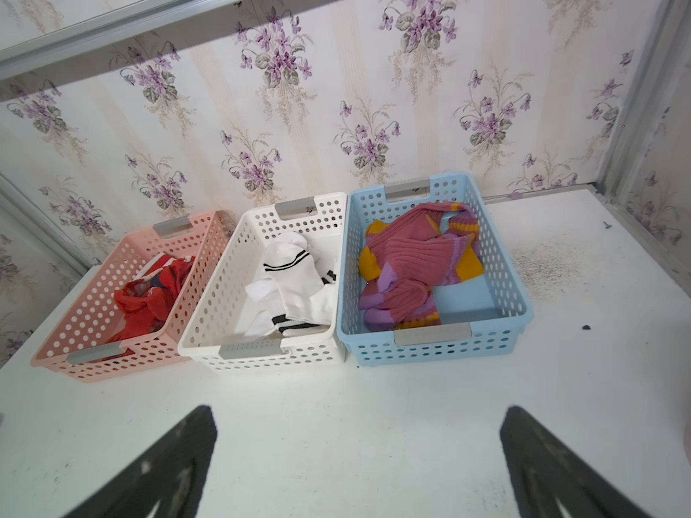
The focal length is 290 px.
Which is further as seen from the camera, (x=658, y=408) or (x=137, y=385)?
(x=137, y=385)

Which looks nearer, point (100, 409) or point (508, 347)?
point (508, 347)

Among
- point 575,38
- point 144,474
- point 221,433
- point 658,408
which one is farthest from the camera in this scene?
point 575,38

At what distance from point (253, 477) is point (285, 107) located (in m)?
0.517

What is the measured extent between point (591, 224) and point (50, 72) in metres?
0.925

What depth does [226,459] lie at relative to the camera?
350 mm

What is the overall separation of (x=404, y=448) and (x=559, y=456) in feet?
0.925

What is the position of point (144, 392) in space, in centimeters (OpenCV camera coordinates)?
(-30.0, 18.7, 44.3)

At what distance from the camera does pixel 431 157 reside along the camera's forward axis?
1.828 ft

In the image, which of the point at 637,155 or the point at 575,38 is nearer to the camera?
the point at 575,38

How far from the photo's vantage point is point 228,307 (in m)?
0.484

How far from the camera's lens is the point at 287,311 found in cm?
39.7

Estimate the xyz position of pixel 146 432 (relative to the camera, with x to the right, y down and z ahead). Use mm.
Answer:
(-267, 217, 398)

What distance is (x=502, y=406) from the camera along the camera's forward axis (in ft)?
1.037

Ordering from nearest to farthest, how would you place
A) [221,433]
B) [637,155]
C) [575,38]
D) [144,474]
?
[144,474] → [221,433] → [575,38] → [637,155]

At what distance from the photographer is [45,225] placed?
688 millimetres

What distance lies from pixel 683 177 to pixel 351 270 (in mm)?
503

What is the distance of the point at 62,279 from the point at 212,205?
44.3 centimetres

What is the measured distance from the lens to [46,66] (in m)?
0.495

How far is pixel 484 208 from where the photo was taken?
41.6 centimetres

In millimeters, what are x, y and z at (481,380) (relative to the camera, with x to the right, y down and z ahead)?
(161, 134, 339)

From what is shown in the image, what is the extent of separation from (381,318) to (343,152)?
32.0 centimetres

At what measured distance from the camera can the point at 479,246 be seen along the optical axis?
17.48 inches
